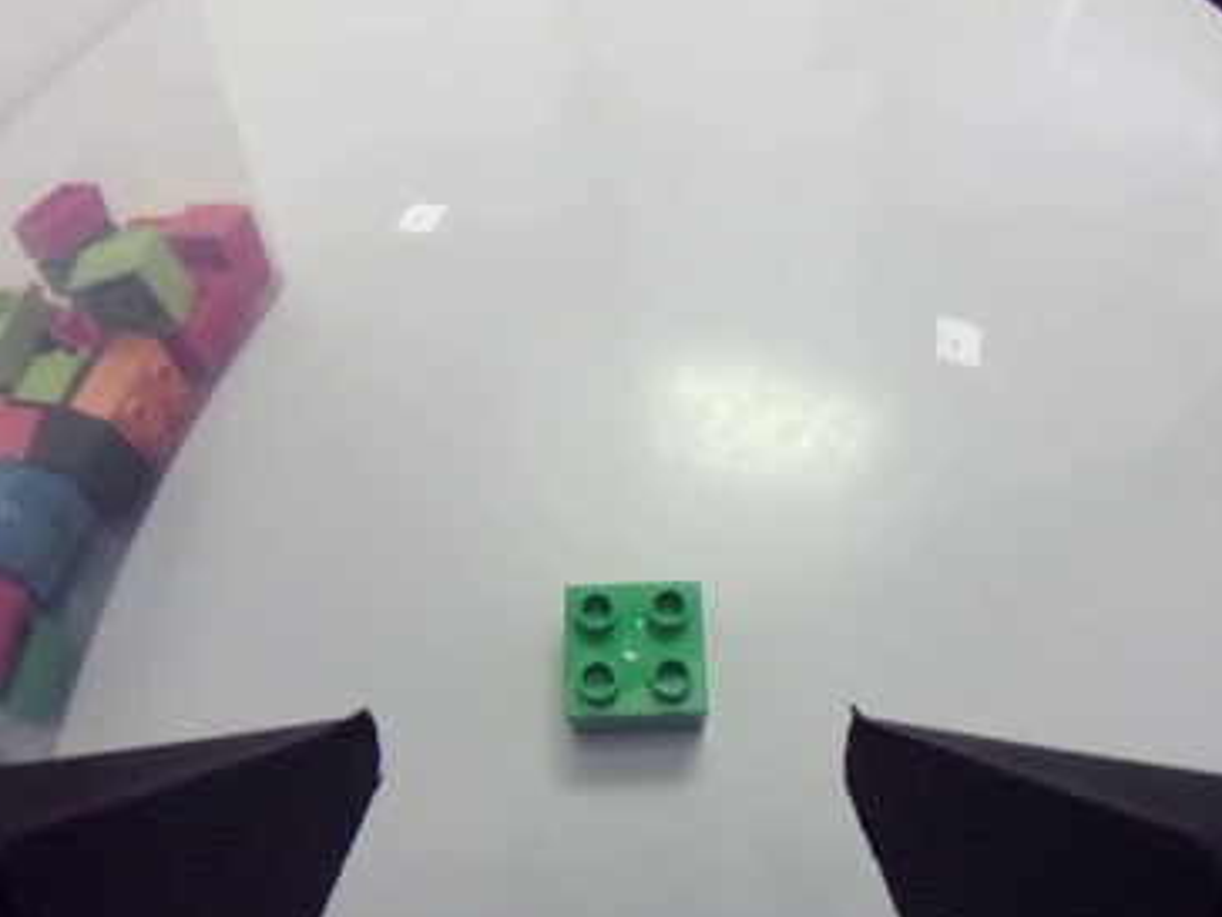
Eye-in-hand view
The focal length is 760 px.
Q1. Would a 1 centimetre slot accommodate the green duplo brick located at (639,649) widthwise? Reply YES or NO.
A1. NO.

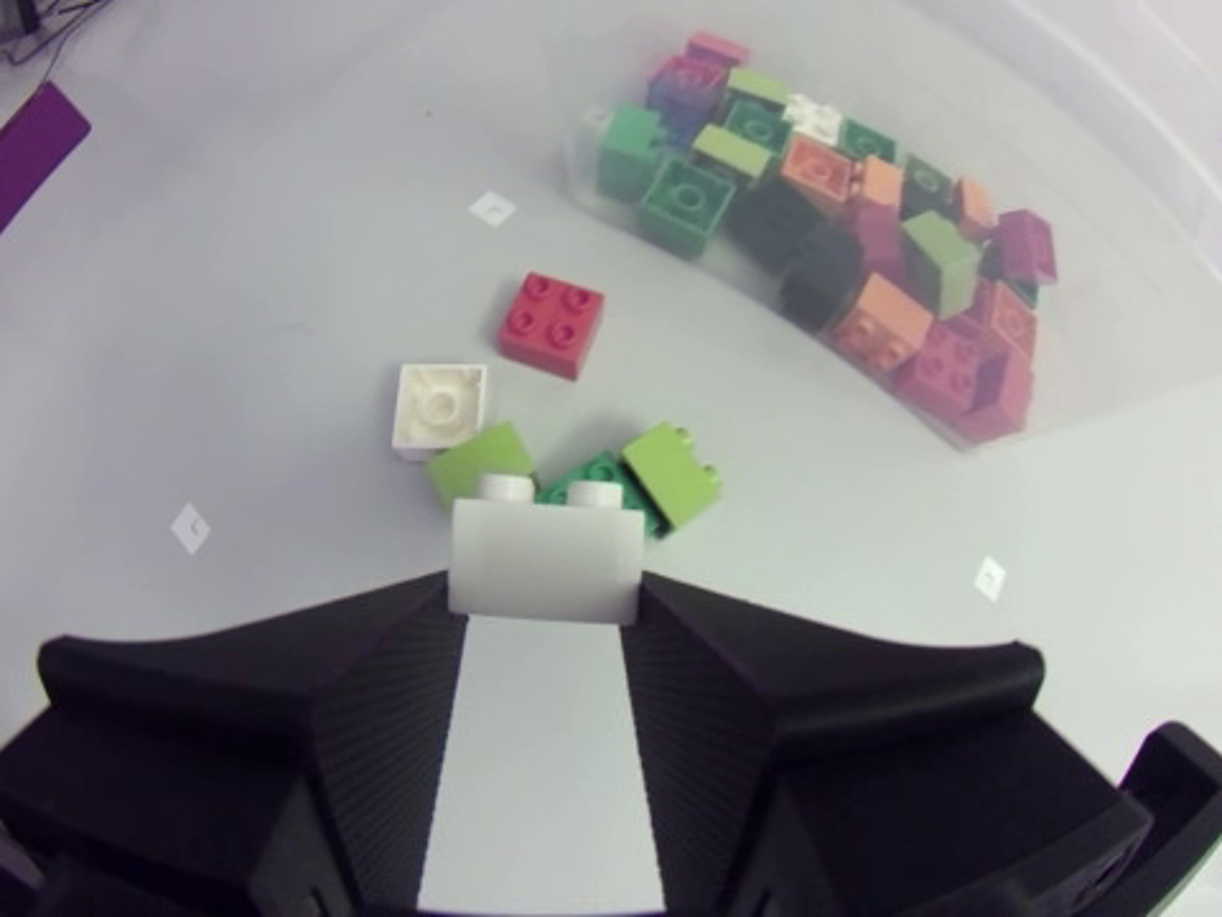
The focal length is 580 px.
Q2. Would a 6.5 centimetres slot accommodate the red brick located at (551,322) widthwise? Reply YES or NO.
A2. YES.

